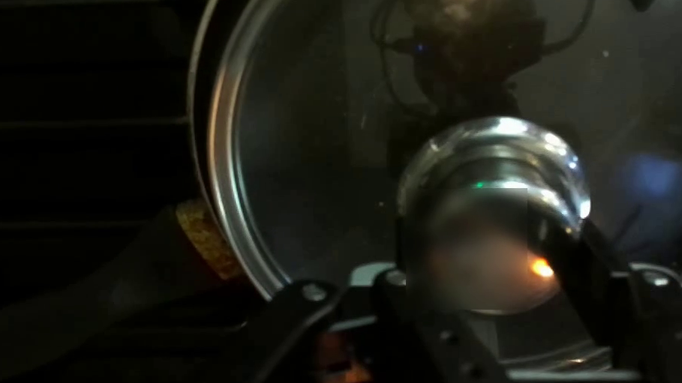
Q: When you look at this photo, can you tell me which of the two, the spot at column 652, row 220 or the spot at column 548, row 139, is positioned farther away from the camera that took it?
A: The spot at column 652, row 220
Q: When you look at this photo, can you tell me which of the two, the spot at column 356, row 362 or the spot at column 213, row 85, is positioned farther away from the camera that took it?
A: The spot at column 213, row 85
Q: When you look at this photo, can you tell me which of the two, the spot at column 383, row 167 or the spot at column 548, row 214, is positioned farther away from the camera that took it?
A: The spot at column 383, row 167
Q: Taking 40 centimeters as the threshold, is the spot at column 308, row 74 beyond it from the camera? True or false?
A: False
